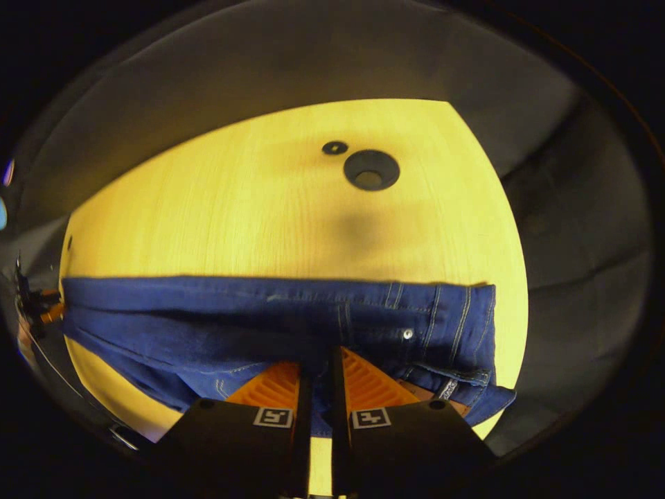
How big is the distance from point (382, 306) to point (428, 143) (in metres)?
0.21

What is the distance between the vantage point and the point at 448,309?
15.2 centimetres

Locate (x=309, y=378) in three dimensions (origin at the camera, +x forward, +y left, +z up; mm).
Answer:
(102, 12, -80)

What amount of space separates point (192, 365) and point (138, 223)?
0.26 m

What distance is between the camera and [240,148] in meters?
0.24

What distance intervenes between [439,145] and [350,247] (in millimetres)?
175

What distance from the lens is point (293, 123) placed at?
237 mm

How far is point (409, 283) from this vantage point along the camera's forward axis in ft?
0.54

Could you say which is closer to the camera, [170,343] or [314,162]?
[170,343]

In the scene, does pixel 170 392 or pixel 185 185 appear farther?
pixel 185 185

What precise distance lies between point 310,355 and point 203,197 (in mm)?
225

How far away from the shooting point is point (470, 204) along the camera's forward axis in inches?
7.23

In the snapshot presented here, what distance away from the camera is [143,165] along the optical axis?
263 mm

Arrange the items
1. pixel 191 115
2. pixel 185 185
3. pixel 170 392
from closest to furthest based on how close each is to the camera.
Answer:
pixel 170 392
pixel 191 115
pixel 185 185

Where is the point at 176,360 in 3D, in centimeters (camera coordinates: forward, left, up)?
(13.3, 13.3, -10.9)

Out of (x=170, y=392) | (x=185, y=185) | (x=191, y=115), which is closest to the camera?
(x=170, y=392)

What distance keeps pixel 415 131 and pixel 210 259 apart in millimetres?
283

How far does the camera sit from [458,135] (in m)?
0.21

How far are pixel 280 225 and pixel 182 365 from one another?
0.17 m

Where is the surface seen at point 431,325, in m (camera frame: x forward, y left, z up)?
(0.150, -0.078, -0.065)

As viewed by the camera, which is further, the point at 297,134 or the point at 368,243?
the point at 297,134

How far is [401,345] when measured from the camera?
14.8 centimetres

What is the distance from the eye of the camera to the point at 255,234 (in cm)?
20.2
